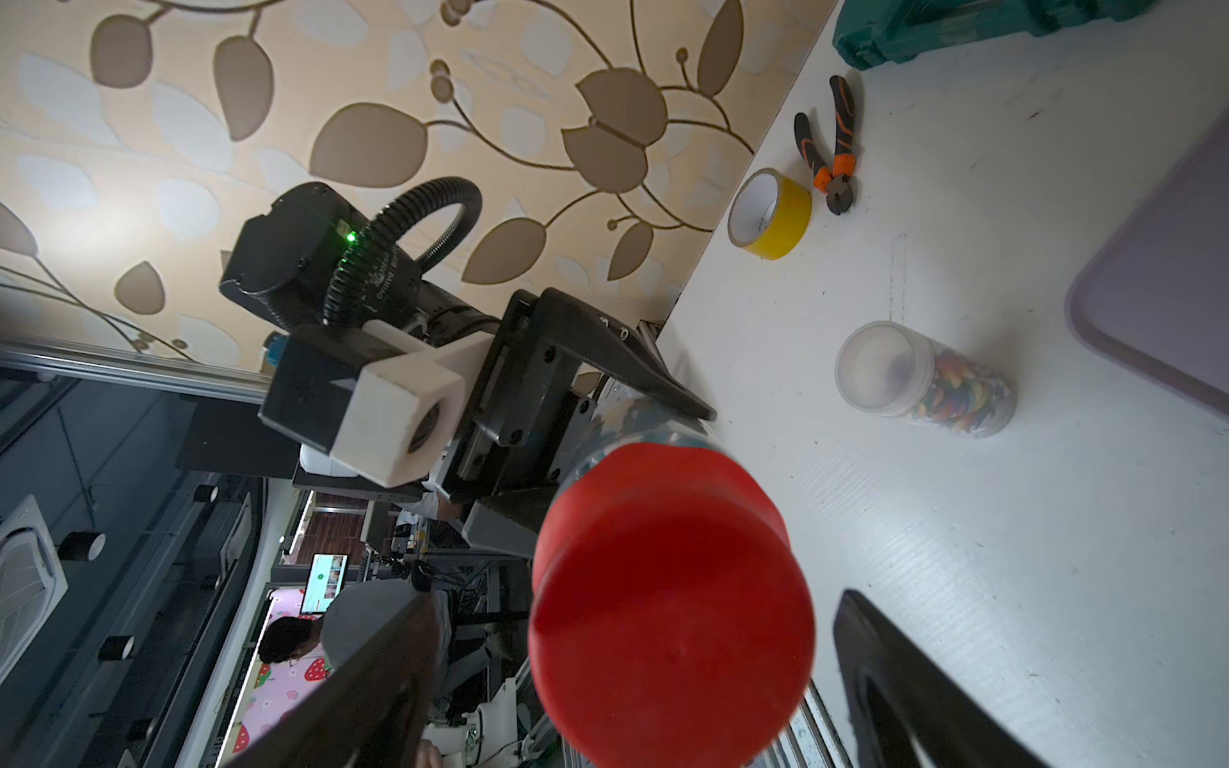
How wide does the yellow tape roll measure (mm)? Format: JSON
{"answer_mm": 100}
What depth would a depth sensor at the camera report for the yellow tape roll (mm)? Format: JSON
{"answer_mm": 521}
